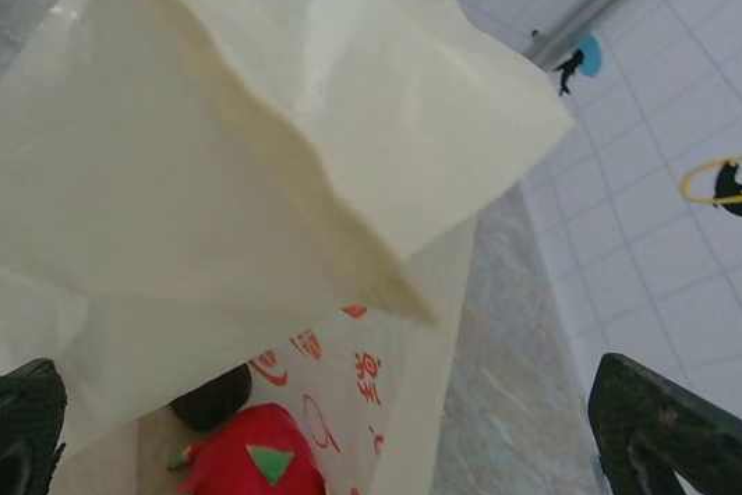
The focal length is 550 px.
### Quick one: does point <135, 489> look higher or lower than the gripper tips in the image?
Lower

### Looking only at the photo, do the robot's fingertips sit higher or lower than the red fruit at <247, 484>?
Higher

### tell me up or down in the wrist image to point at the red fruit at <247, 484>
Down

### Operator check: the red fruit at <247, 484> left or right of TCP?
Left

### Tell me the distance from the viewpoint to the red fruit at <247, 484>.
Approx. 31.1 centimeters

